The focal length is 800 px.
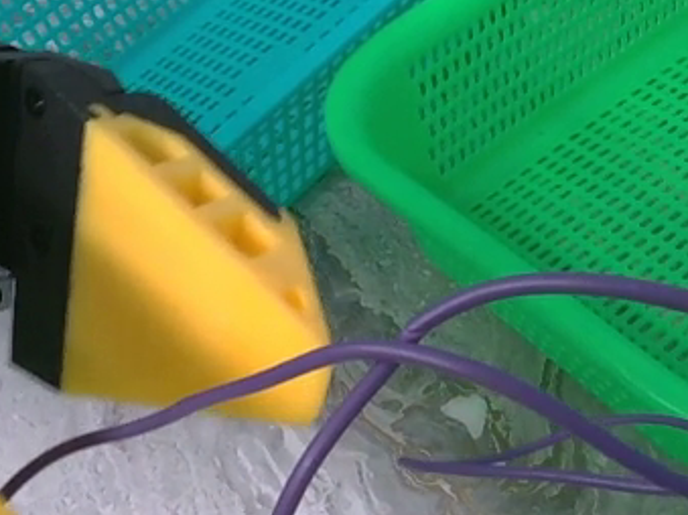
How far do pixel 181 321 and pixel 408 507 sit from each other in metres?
0.23

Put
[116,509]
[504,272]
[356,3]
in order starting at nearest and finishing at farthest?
[504,272]
[116,509]
[356,3]

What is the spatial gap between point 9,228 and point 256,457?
0.23 m

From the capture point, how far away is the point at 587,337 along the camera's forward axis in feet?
0.86

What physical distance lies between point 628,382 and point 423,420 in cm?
12.3

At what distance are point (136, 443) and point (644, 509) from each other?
223 mm

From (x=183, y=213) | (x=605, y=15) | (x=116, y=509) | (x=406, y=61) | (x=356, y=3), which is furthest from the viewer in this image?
(x=356, y=3)

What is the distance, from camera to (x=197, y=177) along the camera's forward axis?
14.2 centimetres

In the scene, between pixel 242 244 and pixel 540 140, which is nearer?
pixel 242 244

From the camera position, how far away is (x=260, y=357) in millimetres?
129

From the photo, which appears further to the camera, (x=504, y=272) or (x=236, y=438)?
(x=236, y=438)

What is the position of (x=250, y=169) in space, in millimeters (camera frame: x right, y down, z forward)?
(-46, -42, 385)

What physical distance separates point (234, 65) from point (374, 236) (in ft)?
0.61

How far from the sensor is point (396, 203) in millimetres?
314

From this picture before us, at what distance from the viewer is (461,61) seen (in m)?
0.40

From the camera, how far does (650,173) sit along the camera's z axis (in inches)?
16.74

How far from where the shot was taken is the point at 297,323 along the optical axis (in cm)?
12.5

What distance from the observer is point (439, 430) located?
353mm

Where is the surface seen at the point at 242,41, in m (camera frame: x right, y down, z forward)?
(-0.072, -0.150, 0.557)

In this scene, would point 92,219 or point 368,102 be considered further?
point 368,102

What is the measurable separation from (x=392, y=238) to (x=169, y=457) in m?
0.16

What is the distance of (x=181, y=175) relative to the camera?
13.8 centimetres

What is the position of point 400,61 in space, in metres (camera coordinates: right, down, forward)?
(0.025, -0.089, 0.376)
